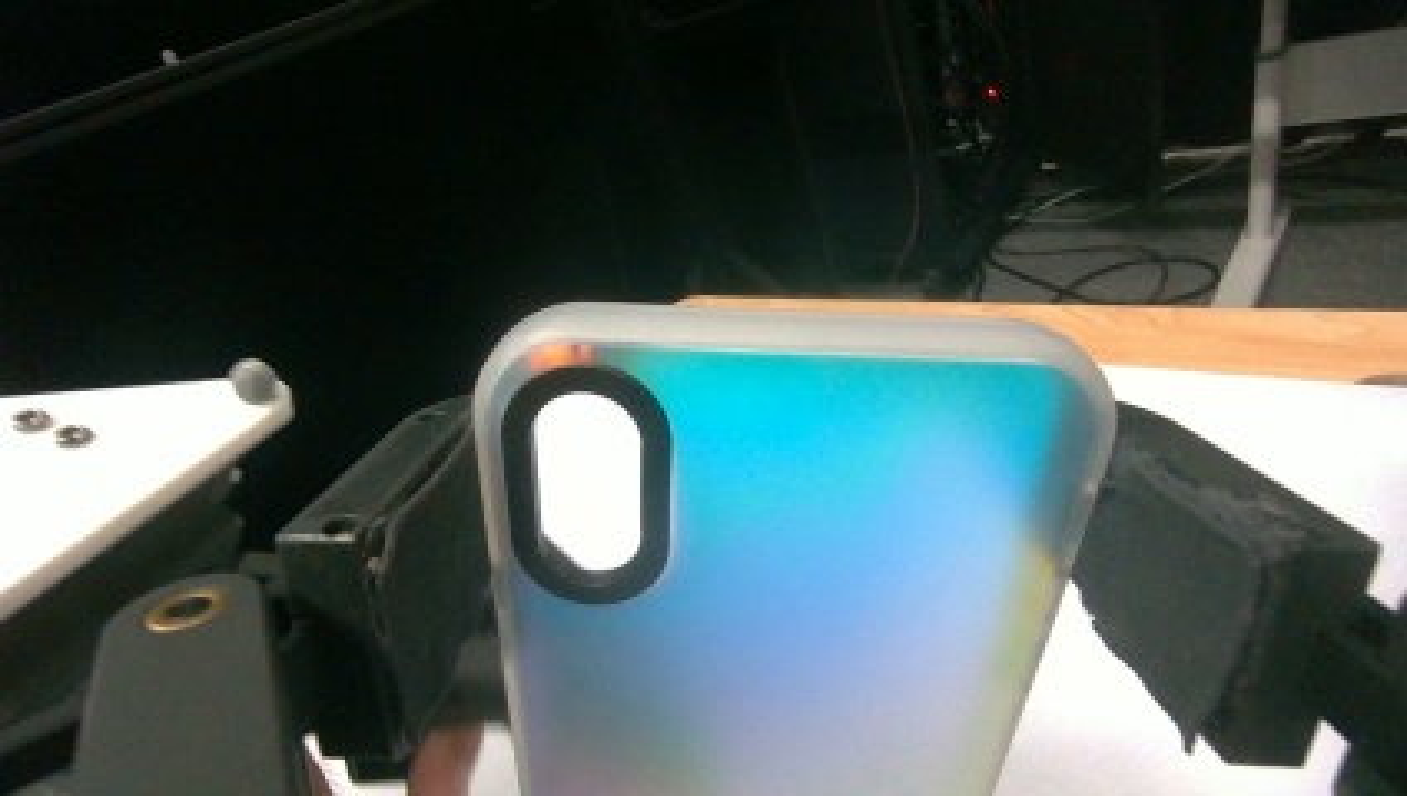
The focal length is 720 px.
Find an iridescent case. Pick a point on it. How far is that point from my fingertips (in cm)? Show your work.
Where the fingertips would meet: pixel (758, 438), depth ≈ 11.2 cm
Iridescent case: pixel (798, 655), depth ≈ 8.7 cm
Forward = object depth - fingertip depth = 8.7 - 11.2 = -2.5 cm
Right of the fingertips ≈ 0.3 cm
Down from the fingertips ≈ 2.5 cm
Total distance = √(forward² + right² + down²) = √((-2.5)² + 0.3² + 2.5²) = 3.5 cm
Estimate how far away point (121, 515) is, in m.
0.12
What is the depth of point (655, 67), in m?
1.45
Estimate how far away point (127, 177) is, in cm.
82.3
